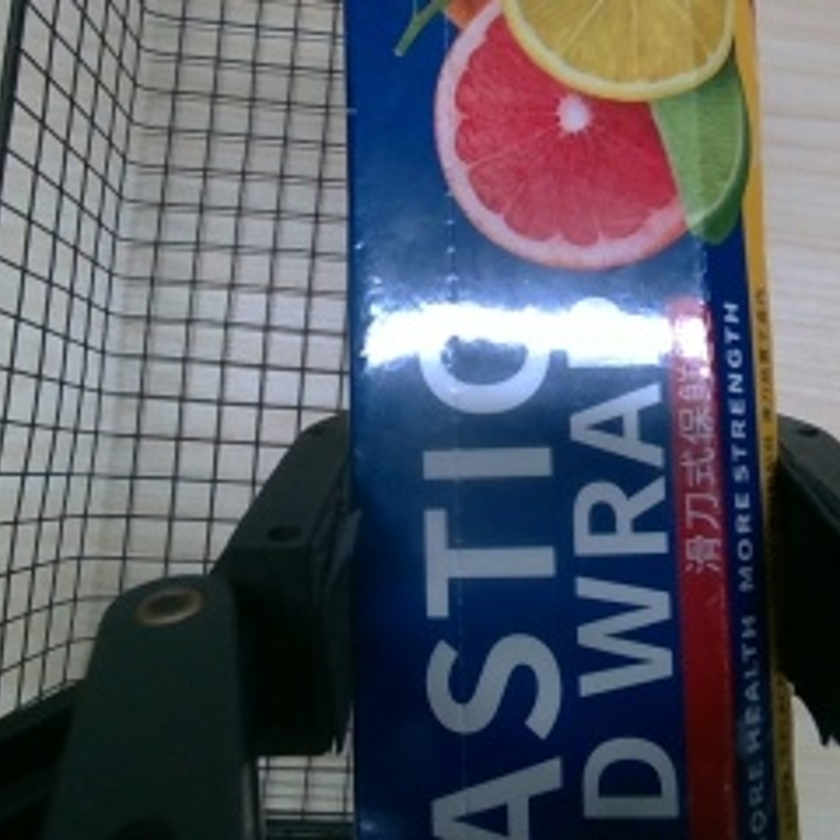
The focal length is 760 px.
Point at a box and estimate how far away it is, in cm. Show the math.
Location: (572, 708)
Edge pixels: (355, 421), (771, 417)
Size in the image = √((771 - 355)² + (421 - 417)²) = 416 px
Actual size ≈ 4.3 cm
Depth = focal length · actual size / size in the image = 760 · 4.3 / 416 = 7.9 cm
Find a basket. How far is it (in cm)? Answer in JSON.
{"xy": [155, 355], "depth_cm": 25.0}
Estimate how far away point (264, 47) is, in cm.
26.2
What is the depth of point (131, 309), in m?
0.251
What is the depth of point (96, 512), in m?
0.245
